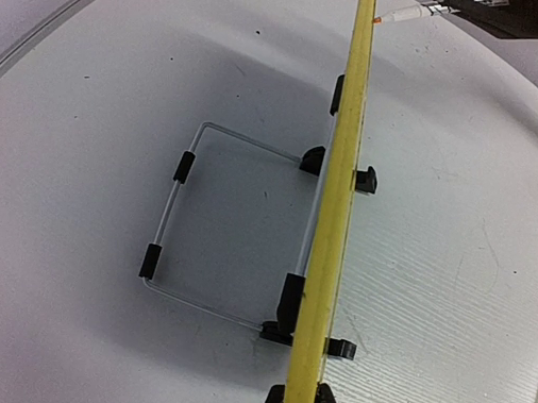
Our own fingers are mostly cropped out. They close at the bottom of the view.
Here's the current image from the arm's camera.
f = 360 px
Up or down in image to aim the jaws at the marker: Up.
the marker L-R distance from jaws: 3 inches right.
forward gap from fingertips along the tool axis to the marker: 7 inches.
